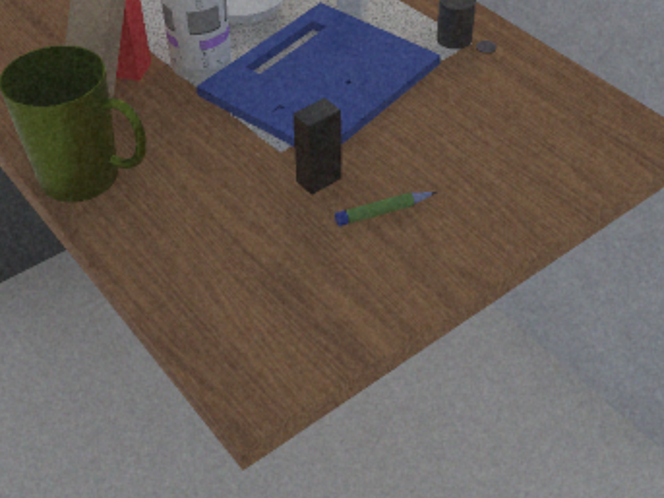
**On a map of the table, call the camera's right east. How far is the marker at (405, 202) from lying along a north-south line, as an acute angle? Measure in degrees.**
71°

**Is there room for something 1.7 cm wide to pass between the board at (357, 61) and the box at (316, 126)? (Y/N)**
N

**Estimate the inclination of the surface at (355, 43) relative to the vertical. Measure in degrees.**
90°

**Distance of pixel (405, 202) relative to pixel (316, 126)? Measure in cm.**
11.4 cm

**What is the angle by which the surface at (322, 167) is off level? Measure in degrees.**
90°

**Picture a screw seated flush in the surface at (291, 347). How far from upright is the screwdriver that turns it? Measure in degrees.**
0°

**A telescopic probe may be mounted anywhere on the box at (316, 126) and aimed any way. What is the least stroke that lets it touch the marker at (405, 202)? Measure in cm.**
4.1 cm

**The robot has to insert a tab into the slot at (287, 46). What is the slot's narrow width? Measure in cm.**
2.1 cm

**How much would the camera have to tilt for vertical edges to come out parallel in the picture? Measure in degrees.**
47°

